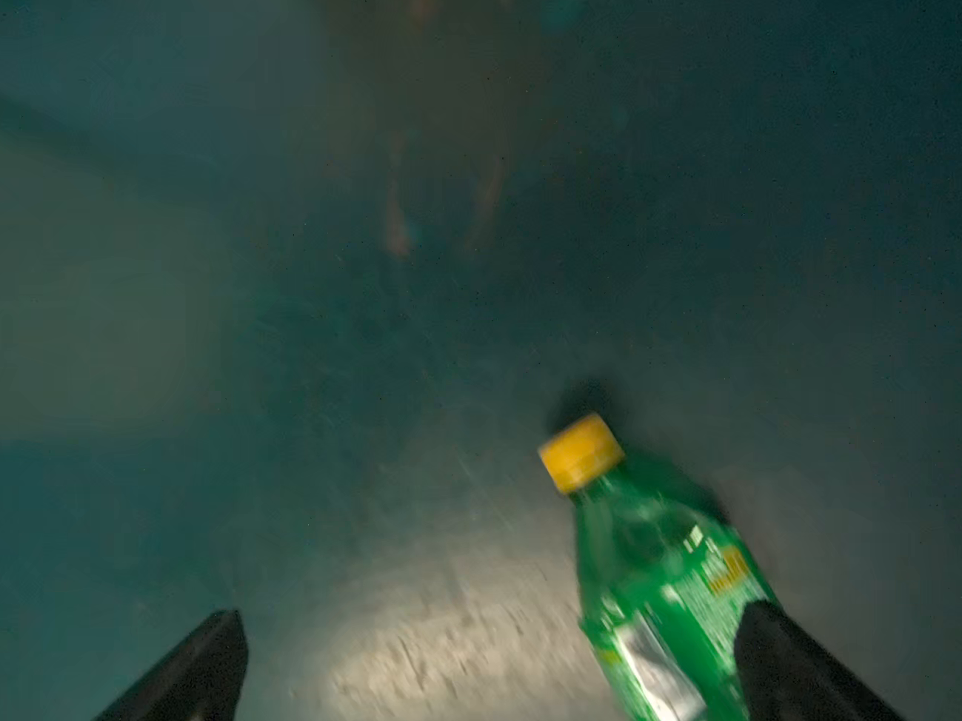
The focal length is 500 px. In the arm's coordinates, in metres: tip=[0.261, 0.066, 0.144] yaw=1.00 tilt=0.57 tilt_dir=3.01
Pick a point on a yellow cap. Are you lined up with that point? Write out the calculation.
Yellow cap: pixel (583, 455)
Where the gripper would land: (543, 490)
Offset right in the picture ≈ 0.018 m
Offset up in the picture ≈ 0.019 m
Picture right, in the arm's axes = (cos(yaw), sin(yaw)) = (cos(1.00), sin(1.00)) = (0.540, 0.841)
Picture up, in the arm's axes = (-sin(yaw), cos(yaw)) = (-0.841, 0.540)
Move = offset right × picture right + offset up × picture up = 0.018 × (0.540, 0.841) + 0.019 × (-0.841, 0.540) = (-0.006, 0.025) m
New position = tip + move = (0.261, 0.066) + (-0.006, 0.025) = (0.255, 0.091) m
Distance to move = √((-0.006)² + 0.025²) = 0.026 m
Lined up (within 0.02 m)? 0.026 ≥ 0.02, so no
